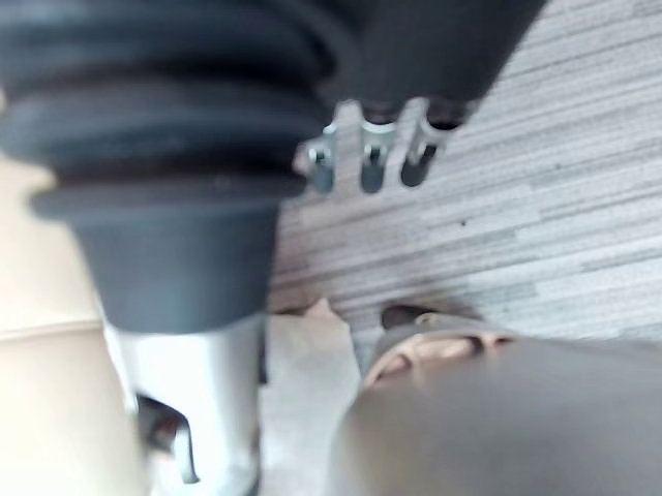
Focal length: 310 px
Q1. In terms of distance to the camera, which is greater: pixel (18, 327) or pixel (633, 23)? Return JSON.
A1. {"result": "pixel (633, 23)"}

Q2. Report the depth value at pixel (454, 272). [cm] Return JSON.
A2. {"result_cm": 53.8}

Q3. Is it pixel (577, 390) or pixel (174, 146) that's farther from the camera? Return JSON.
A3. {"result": "pixel (577, 390)"}

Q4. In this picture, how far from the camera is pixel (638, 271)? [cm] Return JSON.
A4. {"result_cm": 48.2}

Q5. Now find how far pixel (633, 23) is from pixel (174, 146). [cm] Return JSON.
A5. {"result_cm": 84.4}

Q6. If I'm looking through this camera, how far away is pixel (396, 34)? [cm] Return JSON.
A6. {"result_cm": 6.1}

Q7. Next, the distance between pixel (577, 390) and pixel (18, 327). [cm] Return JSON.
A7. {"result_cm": 45.5}

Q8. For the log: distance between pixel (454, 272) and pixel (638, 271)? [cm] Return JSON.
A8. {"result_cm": 27.6}

